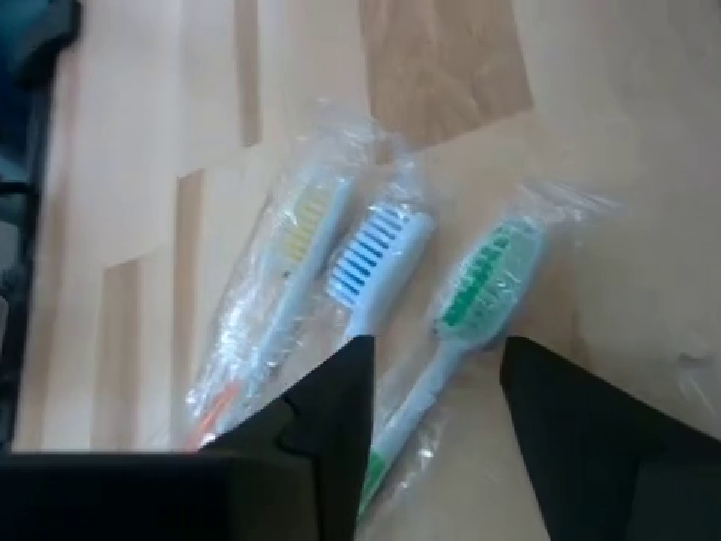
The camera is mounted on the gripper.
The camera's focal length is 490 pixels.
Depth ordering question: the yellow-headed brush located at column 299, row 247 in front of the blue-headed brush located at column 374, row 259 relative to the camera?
No.

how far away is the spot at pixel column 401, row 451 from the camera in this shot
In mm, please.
118

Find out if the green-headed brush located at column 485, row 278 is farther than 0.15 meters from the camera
No.

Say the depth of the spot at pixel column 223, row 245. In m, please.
0.169

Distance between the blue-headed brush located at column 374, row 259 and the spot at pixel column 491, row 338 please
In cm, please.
3.7

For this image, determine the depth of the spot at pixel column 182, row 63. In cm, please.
20.8

